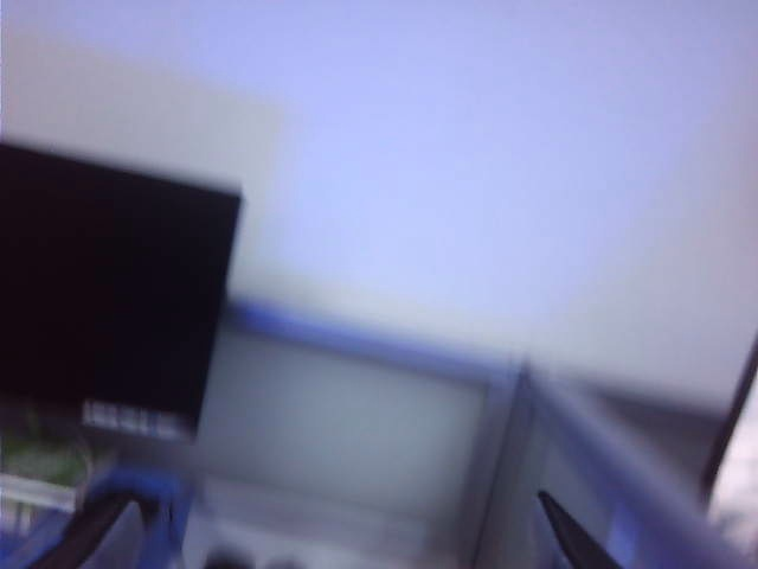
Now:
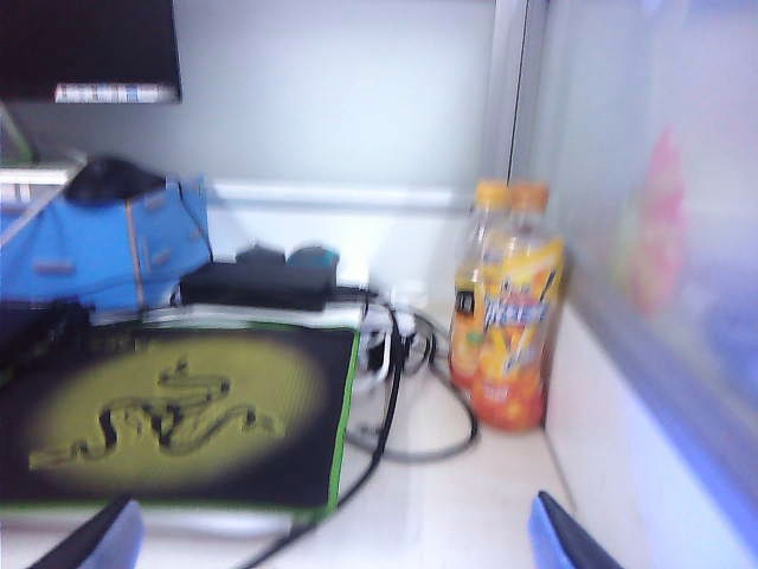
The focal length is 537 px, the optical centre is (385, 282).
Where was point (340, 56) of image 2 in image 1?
[347, 393]
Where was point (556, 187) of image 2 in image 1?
out of view
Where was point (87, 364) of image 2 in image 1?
out of view
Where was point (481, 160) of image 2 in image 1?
[460, 506]
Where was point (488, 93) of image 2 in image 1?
[473, 452]
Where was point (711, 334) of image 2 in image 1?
out of view
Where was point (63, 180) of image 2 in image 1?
[70, 508]
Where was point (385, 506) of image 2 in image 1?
out of view
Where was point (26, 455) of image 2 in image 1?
out of view
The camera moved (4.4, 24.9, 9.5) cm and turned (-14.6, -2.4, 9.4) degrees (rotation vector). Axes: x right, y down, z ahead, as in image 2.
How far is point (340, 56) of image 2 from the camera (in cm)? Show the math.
In image 1: (347, 393)
Lens distortion: small
Without the rotation = (347, 393) rotated by (14.6, 2.4, -9.4) degrees = (377, 258)
Disparity in y = 258 − 56 = 202 px
Pixels from centre = 258 − 282 = -24 px
Depth = (focal length × move down − pixels from centre × move ahead) ÷ disparity = (537 × 24.9 − (-24) × 9.5) ÷ 202 = (13371.3 − (-228)) ÷ 202 = 13599.3 ÷ 202 = 67.3 cm
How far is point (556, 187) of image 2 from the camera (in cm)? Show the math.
In image 1: out of view, so can't triangulate
Depth ≈ 53.7 cm
